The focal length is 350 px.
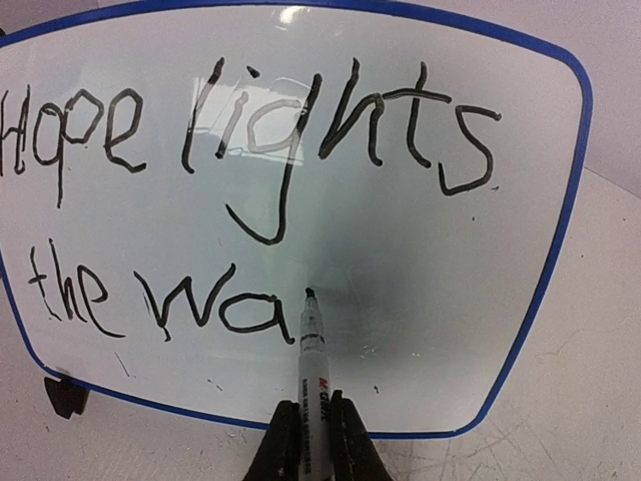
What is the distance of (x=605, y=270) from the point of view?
283mm

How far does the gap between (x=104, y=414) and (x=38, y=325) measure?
7.7 centimetres

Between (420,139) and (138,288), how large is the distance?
0.139 meters

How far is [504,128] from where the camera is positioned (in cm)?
11.7

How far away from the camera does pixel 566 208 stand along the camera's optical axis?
0.414ft

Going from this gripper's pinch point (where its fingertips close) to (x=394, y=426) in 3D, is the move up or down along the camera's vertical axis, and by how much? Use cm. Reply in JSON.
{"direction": "down", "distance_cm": 5.6}

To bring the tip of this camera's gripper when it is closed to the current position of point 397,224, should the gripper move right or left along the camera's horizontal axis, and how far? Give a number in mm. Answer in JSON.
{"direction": "right", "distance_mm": 31}

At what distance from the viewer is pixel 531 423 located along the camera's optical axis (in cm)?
19.8

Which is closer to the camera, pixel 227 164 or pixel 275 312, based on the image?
pixel 227 164

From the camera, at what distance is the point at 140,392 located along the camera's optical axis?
17.3cm

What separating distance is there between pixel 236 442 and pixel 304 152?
7.08 inches

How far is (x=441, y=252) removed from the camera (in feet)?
0.450

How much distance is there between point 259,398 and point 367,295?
8.3 cm

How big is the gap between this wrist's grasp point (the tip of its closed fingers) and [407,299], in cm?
7.0

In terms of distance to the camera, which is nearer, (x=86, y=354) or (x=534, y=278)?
(x=534, y=278)

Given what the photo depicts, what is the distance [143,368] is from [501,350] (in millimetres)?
192

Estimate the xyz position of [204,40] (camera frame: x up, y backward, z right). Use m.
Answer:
(0.075, -0.109, -0.040)

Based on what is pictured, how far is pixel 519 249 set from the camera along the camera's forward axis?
0.135 metres

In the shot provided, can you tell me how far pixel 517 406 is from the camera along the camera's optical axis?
207mm

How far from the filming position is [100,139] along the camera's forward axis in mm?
123

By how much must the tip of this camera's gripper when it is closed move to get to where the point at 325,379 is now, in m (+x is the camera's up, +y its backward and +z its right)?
(0.008, -0.008, 0.001)

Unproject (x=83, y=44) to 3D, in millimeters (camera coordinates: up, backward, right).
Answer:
(83, -107, -97)

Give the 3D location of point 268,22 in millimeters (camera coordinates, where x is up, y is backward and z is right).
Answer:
(79, -107, -16)

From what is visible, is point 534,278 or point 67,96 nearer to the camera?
point 67,96

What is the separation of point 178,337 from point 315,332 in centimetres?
7.8
